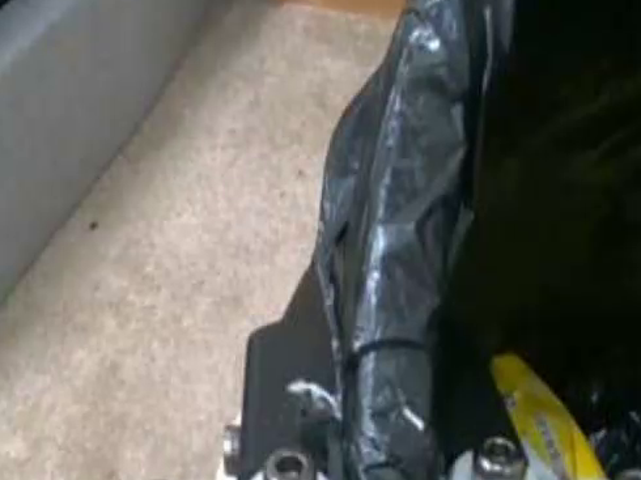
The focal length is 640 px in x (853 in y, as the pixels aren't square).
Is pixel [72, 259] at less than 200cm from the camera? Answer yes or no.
yes

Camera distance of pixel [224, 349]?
56cm

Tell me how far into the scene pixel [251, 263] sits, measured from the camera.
63cm

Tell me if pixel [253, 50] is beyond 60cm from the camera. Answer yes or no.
yes

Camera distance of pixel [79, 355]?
56cm

